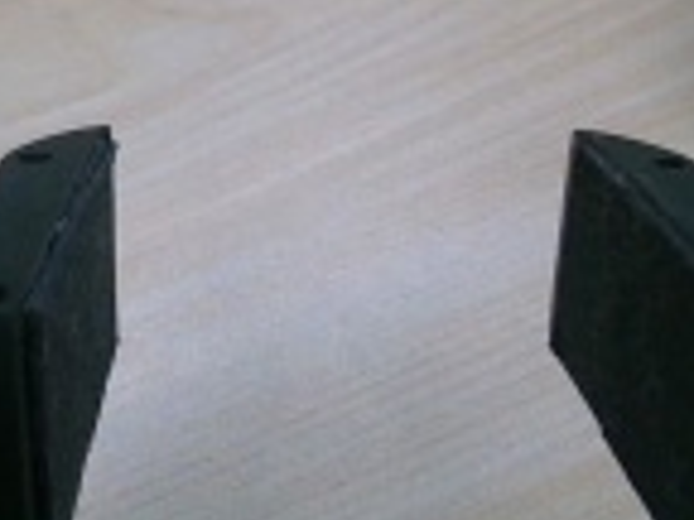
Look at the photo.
Measured from the camera, the surface at (267, 180) is 7.1 inches away.
The z-distance from the camera to the surface at (460, 55) is 7.8 inches.
The surface at (315, 243) sits 6.9 inches from the camera.
In this image, the depth of the surface at (363, 175) is roughly 7.2 inches.
In this image, the depth of the surface at (648, 349) is roughly 3.5 inches.
